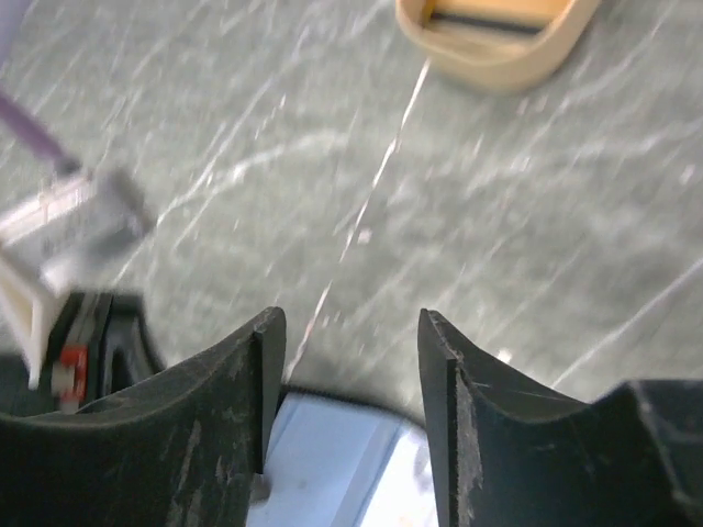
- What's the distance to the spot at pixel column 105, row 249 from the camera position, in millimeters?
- 166 millimeters
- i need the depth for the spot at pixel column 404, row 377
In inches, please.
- 11 inches
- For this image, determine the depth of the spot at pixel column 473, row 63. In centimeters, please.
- 25 centimeters
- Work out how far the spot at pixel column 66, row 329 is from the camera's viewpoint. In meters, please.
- 0.17 meters
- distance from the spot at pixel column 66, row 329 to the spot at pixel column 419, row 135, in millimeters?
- 220 millimeters
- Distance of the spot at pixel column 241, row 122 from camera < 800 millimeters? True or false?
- True
